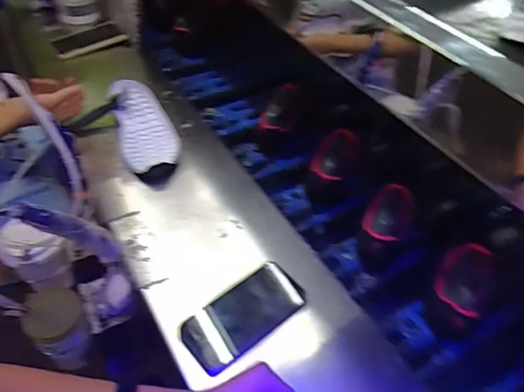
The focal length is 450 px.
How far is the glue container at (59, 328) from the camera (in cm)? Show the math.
Endpoints: (61, 286), (61, 368)
True span ≈ 11.4 cm
Span in pixels = 368 - 286 = 82 px
Distance from the camera = focal length * true span / span in pixels = 450 * 11.4 / 82 = 62.6 cm
